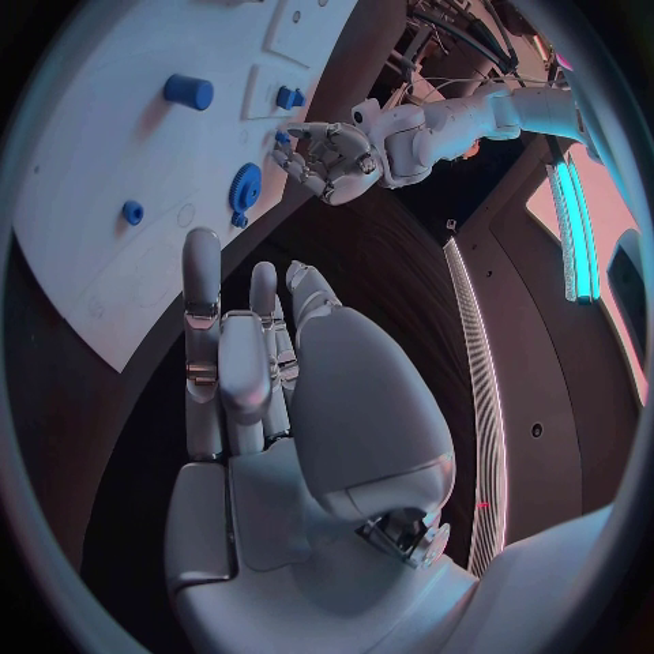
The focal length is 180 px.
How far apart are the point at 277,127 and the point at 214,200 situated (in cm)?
13.0

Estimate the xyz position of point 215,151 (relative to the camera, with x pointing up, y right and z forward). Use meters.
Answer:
(0.145, -0.110, 0.138)

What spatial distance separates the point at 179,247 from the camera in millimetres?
155

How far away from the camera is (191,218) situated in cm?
15.4

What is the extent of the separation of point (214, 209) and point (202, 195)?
0.029 meters

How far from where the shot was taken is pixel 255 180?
21.0 cm

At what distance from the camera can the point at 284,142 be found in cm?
20.9

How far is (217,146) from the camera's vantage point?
0.136 metres

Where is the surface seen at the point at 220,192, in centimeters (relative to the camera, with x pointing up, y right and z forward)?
(12.8, -12.2, 17.7)

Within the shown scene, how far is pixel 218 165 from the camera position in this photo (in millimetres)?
152

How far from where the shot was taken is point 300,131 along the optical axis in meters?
0.203

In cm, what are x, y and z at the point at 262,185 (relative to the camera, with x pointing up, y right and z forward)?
(18.4, -9.8, 25.7)

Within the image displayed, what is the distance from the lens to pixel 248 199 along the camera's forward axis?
0.693 ft

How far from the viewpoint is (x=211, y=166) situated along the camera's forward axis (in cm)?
14.5
